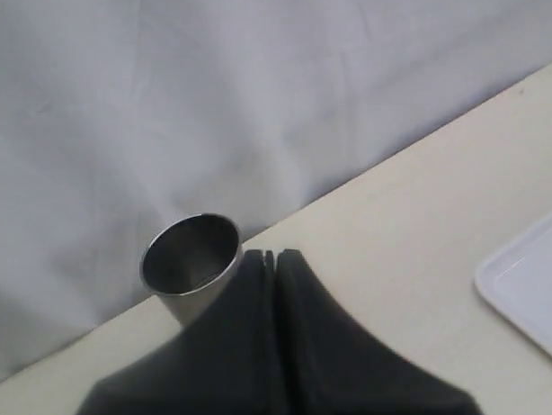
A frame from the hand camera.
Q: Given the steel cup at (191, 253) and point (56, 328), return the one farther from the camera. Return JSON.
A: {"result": "point (56, 328)"}
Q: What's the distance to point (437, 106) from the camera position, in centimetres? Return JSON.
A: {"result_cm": 64.4}
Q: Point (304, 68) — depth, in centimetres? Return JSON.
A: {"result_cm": 50.1}
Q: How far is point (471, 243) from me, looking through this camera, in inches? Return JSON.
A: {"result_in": 19.6}
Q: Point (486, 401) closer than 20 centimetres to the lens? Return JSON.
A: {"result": false}
